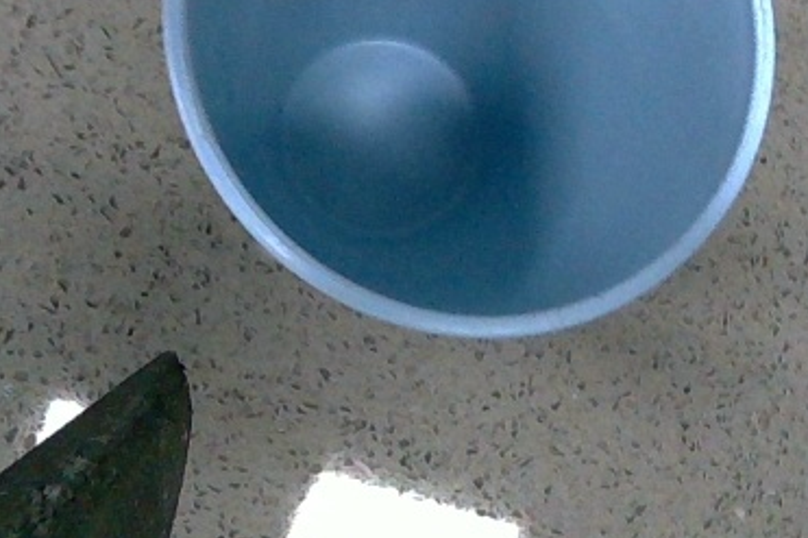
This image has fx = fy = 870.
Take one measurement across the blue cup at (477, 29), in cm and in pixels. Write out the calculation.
True span ≈ 7.8 cm
Edge pixels: (163, 3), (773, 54)
Apparent span = √((773 - 163)² + (54 - 3)²) = 612 px
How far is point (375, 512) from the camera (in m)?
0.20
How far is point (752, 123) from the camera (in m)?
0.12
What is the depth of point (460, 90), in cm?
21.4
